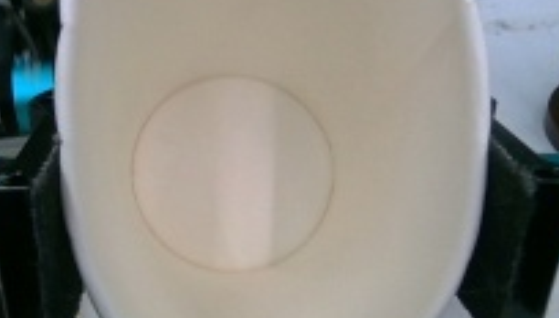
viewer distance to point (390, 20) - 11 cm
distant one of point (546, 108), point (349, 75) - point (546, 108)
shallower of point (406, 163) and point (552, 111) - point (406, 163)
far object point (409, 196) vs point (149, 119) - point (149, 119)
